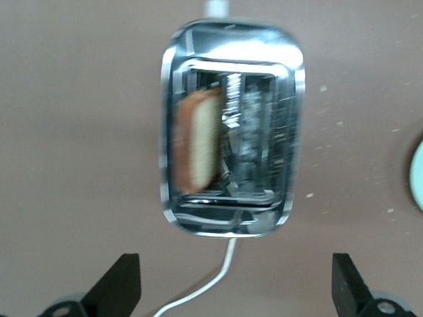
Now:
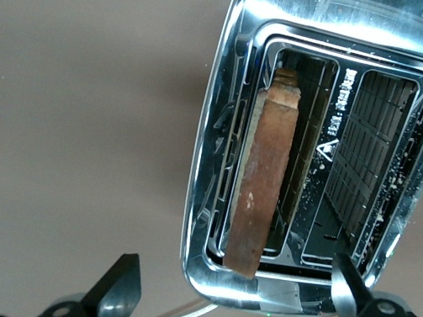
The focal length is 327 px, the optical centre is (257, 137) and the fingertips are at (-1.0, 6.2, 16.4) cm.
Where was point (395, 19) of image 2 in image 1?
[249, 45]
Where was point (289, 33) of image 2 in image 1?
[197, 62]
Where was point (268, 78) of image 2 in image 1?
[193, 88]
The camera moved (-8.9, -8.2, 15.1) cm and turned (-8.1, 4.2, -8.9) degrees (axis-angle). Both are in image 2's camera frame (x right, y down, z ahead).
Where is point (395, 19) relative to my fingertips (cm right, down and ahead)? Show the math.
In image 1: (249, 45)
Lens distortion: small
Without the rotation = (249, 45) rotated by (8.1, -4.2, 8.9) degrees = (243, -10)
Disparity in x = 243 - 395 = -152 px
Pixels from centre = 243 - 257 = -14 px
Depth = (focal length × move right - pixels from centre × move ahead) / disparity = (327 × (-8.9) - (-14) × 15.1) / (-152) = (-2910.3 - (-211.4)) / (-152) = -2698.9 / (-152) = 17.8 cm
Right of the camera = (x - centre x) × depth / focal length = (395 - 257) × 17.8 / 327 = 7.5 cm
Down from the camera = (y - centre y) × depth / focal length = (19 - 137) × 17.8 / 327 = -6.4 cm
From the fingertips = (right, down, depth) - fingertips = (7.5, -6.4, 17.8) - (-1.0, 6.2, 16.4) = (8.5, -12.6, 1.4) cm
Would the fingertips close on that exact spot? no
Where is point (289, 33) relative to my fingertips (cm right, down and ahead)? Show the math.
In image 1: (197, 62)
Lens distortion: small
Without the rotation = (197, 62) rotated by (8.1, -4.2, 8.9) degrees = (185, -1)
Disparity in x = 185 - 289 = -104 px
Pixels from centre = 185 - 257 = -72 px
Depth = (focal length × move right - pixels from centre × move ahead) / disparity = (327 × (-8.9) - (-72) × 15.1) / (-104) = (-2910.3 - (-1087.2)) / (-104) = -1823.1 / (-104) = 17.5 cm
Right of the camera = (x - centre x) × depth / focal length = (289 - 257) × 17.5 / 327 = 1.7 cm
Down from the camera = (y - centre y) × depth / focal length = (33 - 137) × 17.5 / 327 = -5.6 cm
From the fingertips = (right, down, depth) - fingertips = (1.7, -5.6, 17.5) - (-1.0, 6.2, 16.4) = (2.7, -11.8, 1.1) cm
Would the fingertips close on that exact spot? no
